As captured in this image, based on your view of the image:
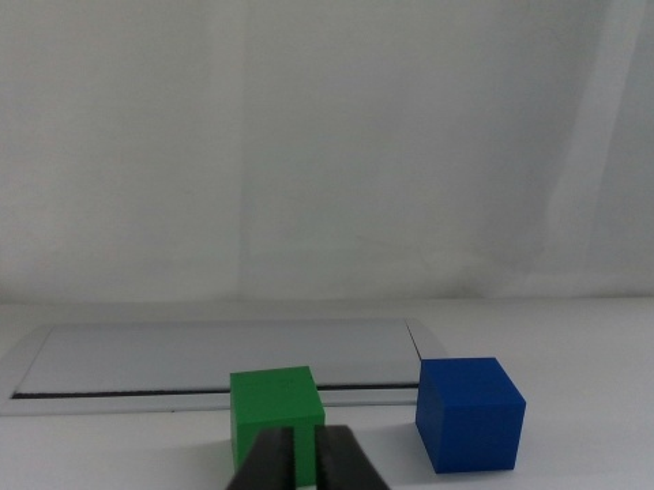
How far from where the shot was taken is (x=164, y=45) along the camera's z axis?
46.9cm

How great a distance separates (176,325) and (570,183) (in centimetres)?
36.8

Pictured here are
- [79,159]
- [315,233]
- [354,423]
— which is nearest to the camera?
[354,423]

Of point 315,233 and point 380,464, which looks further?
point 315,233

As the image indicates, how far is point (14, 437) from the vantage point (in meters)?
0.379

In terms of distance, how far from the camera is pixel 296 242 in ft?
1.812

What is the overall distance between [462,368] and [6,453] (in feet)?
0.911

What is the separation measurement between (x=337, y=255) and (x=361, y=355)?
11.3cm

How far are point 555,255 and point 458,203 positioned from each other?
11.3cm

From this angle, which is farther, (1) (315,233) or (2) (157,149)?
(1) (315,233)

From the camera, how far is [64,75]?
18.57 inches

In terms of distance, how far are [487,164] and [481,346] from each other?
159mm

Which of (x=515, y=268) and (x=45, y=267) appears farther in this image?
(x=515, y=268)

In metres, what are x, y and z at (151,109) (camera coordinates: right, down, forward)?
(-0.139, -0.108, 0.488)

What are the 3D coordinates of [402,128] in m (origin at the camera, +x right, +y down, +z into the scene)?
(0.064, -0.098, 0.521)

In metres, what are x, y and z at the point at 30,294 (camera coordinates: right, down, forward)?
(-0.264, 0.044, 0.548)

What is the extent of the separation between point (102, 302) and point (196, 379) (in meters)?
0.163

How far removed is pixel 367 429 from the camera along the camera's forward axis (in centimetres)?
40.1

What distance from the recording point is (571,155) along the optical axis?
0.550m

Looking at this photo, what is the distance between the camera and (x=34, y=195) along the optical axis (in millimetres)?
511

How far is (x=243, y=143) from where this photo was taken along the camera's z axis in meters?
0.507

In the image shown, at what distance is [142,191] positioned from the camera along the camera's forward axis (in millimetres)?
517

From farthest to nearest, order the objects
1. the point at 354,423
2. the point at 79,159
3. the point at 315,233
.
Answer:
the point at 315,233 → the point at 79,159 → the point at 354,423
